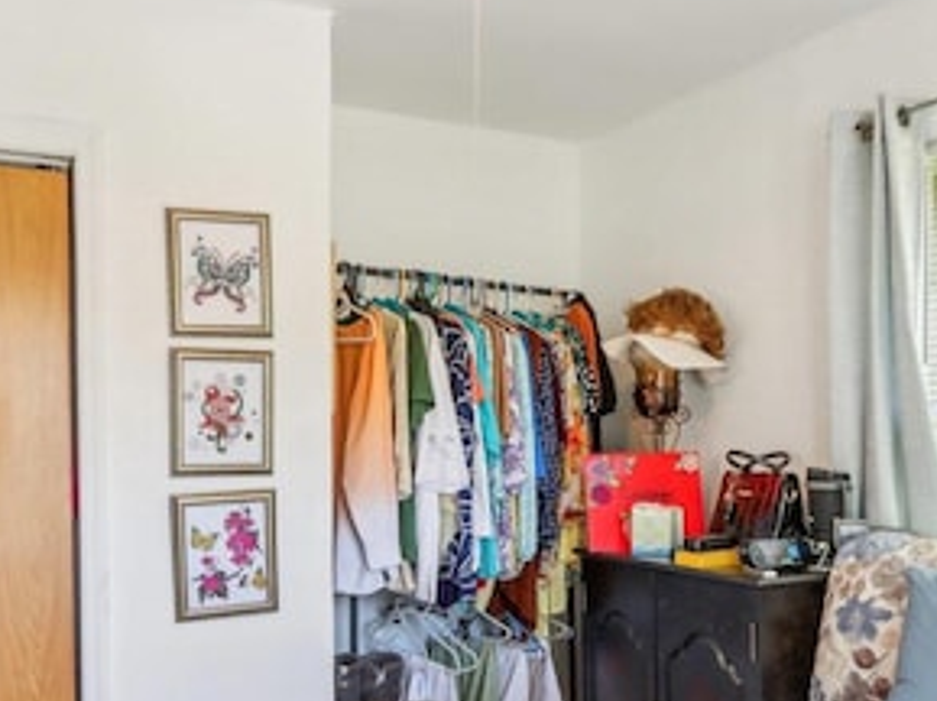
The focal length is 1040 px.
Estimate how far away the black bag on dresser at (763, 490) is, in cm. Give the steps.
Edge pixels: (711, 514), (805, 514)
Actual size ~ 26.9 cm
Size in pixels = 805 - 711 = 94 px
Distance from the camera = focal length * actual size / size in pixels = 1040 * 26.9 / 94 = 297.6 cm
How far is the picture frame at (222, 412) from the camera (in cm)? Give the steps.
Edge pixels: (222, 350), (222, 476)
Actual size ~ 31.1 cm
Size in pixels = 476 - 350 = 126 px
Distance from the camera = focal length * actual size / size in pixels = 1040 * 31.1 / 126 = 256.7 cm
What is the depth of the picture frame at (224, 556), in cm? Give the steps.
Edge pixels: (227, 493), (226, 617)
Actual size ~ 30.8 cm
Size in pixels = sqrt((227 - 226)**2 + (617 - 493)**2) = 124 px
Distance from the camera = focal length * actual size / size in pixels = 1040 * 30.8 / 124 = 258.3 cm
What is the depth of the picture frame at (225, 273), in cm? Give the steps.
Edge pixels: (219, 210), (219, 338)
Actual size ~ 31.5 cm
Size in pixels = 338 - 210 = 128 px
Distance from the camera = focal length * actual size / size in pixels = 1040 * 31.5 / 128 = 255.9 cm
